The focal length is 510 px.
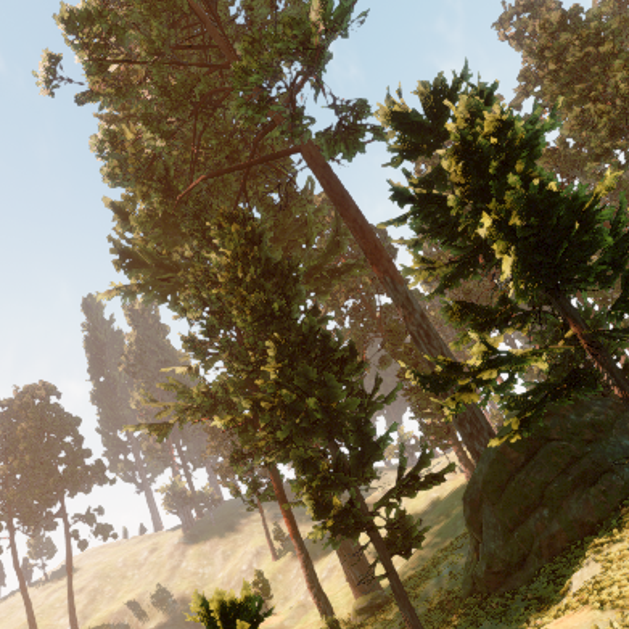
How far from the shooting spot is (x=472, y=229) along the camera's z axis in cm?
1626

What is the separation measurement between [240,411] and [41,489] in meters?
46.0

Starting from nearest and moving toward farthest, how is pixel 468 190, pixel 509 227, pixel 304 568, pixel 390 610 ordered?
pixel 509 227 → pixel 468 190 → pixel 304 568 → pixel 390 610

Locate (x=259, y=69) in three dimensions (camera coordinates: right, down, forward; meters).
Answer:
(-2.52, -10.58, 23.92)

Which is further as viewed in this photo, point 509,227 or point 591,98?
point 591,98

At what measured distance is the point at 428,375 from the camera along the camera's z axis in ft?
50.3

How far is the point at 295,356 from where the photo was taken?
24485 mm

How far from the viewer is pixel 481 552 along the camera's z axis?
22737 mm

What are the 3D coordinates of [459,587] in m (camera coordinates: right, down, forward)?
(8.07, 15.43, 27.87)

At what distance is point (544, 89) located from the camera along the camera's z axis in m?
49.0

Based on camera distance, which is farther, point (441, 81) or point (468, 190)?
point (441, 81)

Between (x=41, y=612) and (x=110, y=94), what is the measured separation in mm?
74145

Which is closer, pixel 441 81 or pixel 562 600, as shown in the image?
pixel 562 600

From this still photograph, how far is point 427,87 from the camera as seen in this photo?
1953 centimetres

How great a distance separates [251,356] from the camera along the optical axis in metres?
25.9

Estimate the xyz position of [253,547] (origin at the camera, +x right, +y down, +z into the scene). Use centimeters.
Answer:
(-865, 3277, 6826)

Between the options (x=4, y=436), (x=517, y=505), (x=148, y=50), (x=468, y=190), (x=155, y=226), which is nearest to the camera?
(x=468, y=190)

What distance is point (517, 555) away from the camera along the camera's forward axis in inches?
847

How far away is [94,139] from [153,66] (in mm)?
6399

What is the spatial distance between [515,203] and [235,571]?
65.3 meters

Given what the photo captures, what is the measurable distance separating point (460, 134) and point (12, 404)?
245ft

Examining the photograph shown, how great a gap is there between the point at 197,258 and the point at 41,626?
2504 inches

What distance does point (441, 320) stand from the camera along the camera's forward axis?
69833 mm
